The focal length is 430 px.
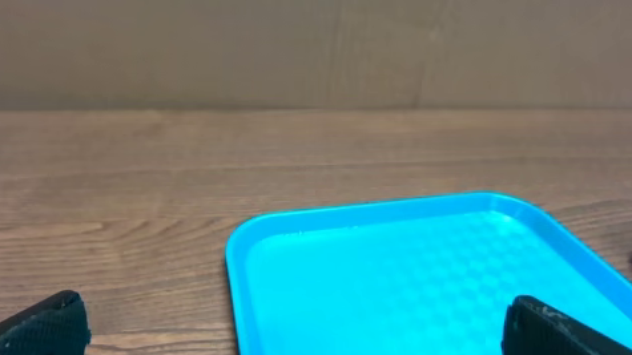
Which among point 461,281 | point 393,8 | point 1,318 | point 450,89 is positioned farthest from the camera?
point 450,89

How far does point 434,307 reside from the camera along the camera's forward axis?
0.325 m

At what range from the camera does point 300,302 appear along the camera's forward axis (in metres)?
0.317

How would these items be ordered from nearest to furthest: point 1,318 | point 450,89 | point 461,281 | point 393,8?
point 1,318
point 461,281
point 393,8
point 450,89

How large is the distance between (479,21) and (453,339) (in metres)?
0.478

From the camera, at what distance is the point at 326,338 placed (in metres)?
0.292

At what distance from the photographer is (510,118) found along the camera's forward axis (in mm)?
668

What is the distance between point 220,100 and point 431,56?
31.3 centimetres

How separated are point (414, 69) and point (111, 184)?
442 millimetres

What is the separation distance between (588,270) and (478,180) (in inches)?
6.14

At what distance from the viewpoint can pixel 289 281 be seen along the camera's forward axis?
332mm

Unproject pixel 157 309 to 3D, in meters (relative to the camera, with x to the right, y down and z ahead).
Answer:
(-0.111, 0.093, 0.301)

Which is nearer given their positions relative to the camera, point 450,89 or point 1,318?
point 1,318

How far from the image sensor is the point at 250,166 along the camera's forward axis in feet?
1.574

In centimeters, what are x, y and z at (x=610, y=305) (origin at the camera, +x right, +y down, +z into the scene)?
(22.6, 9.8, 34.4)

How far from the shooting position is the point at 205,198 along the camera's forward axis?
419mm

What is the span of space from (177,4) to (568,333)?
553 millimetres

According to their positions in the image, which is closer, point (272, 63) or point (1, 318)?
point (1, 318)

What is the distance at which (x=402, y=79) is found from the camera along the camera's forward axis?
0.642 metres

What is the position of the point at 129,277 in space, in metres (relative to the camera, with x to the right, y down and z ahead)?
(-0.142, 0.076, 0.324)

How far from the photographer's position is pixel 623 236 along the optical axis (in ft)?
1.410

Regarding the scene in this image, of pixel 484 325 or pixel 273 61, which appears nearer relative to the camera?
pixel 484 325

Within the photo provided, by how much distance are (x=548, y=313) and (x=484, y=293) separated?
0.911 feet
